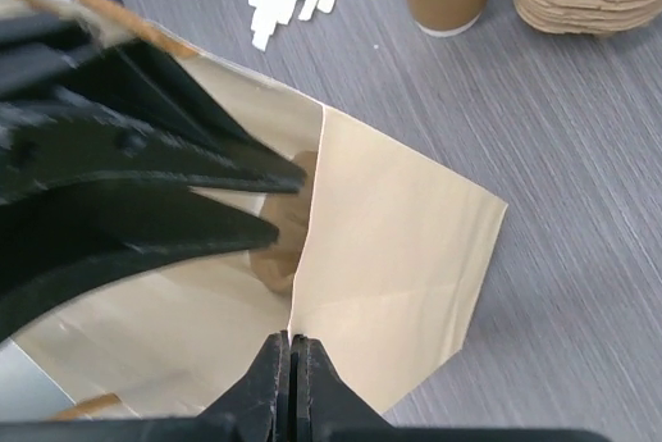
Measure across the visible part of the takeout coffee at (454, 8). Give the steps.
Physical size ≈ 5.7 cm
Edge pixels: (410, 8), (482, 8)
Size in the image = 482 - 410 = 72 px
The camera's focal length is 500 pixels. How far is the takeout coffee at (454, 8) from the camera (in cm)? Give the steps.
Distance = focal length × physical size / size in the image = 500 × 5.7 / 72 = 39.6 cm
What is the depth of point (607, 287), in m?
0.377
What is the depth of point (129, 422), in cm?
3.5
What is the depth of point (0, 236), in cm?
14.3
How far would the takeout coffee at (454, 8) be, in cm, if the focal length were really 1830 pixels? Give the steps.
Distance = focal length × physical size / size in the image = 1830 × 5.7 / 72 = 144.9 cm
